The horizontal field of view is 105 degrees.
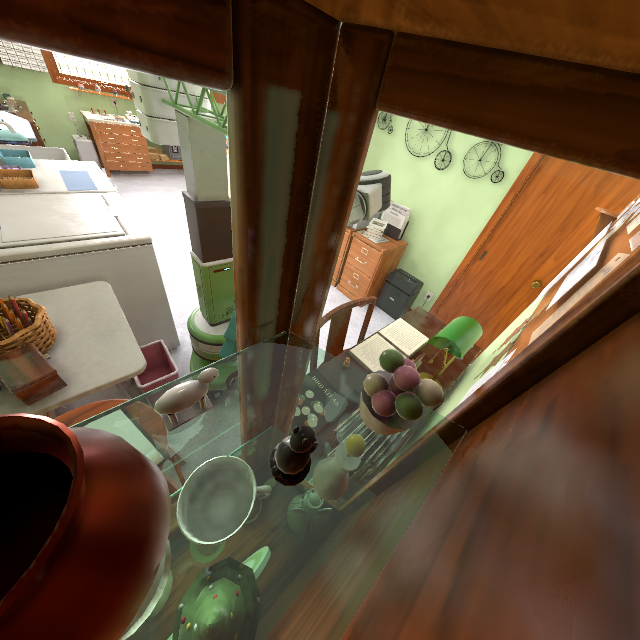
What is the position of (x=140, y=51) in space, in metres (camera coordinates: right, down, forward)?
(-0.078, -0.116, 0.104)

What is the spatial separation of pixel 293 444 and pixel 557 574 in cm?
12.7

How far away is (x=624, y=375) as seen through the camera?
11.1cm

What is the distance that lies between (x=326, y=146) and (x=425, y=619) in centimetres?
26.5

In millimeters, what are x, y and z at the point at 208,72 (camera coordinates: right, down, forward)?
(-57, -125, 122)

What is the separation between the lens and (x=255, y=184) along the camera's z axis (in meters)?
0.173

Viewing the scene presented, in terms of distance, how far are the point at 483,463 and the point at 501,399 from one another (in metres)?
0.080

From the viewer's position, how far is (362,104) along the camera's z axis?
0.511 ft

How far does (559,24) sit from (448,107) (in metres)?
0.055

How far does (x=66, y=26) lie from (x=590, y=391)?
278 millimetres

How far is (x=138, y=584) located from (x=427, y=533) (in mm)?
157

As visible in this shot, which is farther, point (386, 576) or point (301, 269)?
point (301, 269)

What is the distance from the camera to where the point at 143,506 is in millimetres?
104

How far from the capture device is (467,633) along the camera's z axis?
77 millimetres

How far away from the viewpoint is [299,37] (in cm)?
13.8

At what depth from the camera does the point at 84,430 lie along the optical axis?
0.385 ft

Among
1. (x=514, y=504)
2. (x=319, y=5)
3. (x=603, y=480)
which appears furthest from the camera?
(x=319, y=5)

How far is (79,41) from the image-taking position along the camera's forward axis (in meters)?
0.094

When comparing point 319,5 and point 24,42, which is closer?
point 24,42

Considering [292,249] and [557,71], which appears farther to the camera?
[292,249]

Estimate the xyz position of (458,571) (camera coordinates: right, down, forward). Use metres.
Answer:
(0.059, 0.108, 0.103)

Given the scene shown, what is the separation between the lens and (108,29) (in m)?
0.096

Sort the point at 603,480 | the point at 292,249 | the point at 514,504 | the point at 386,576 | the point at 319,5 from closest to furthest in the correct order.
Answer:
1. the point at 603,480
2. the point at 514,504
3. the point at 319,5
4. the point at 386,576
5. the point at 292,249
